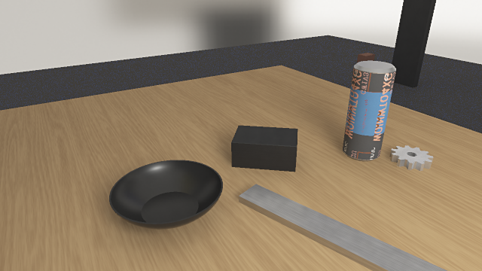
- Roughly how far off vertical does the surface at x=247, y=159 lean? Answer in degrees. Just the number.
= 0
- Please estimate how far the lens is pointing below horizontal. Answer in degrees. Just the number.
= 25
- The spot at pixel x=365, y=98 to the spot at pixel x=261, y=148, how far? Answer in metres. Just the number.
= 0.151
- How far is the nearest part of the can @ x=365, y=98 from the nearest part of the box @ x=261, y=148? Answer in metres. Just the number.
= 0.069
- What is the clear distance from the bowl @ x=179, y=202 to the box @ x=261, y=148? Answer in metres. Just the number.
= 0.056
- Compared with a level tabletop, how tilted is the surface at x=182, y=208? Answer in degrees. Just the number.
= 0
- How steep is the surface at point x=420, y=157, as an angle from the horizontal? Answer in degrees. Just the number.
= 1
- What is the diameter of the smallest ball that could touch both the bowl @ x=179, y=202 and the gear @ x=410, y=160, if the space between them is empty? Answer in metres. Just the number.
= 0.253
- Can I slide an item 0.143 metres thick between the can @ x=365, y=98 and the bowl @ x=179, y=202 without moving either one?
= Yes
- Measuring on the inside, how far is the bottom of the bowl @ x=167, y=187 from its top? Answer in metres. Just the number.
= 0.028
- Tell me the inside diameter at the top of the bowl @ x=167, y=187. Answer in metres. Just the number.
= 0.118
